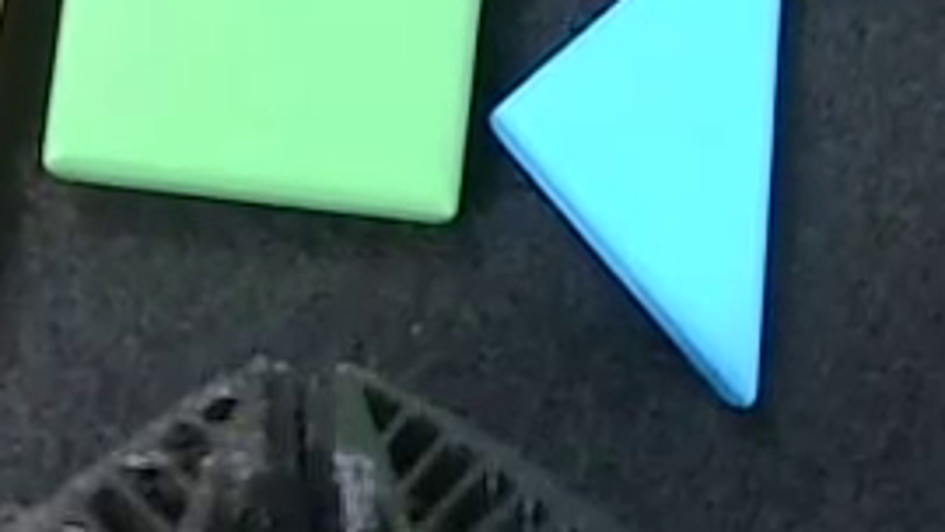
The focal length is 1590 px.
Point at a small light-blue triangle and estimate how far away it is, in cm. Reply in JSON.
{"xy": [645, 124], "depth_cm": 14.5}
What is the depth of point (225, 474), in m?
0.117
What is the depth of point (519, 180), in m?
0.151
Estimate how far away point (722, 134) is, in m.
0.145
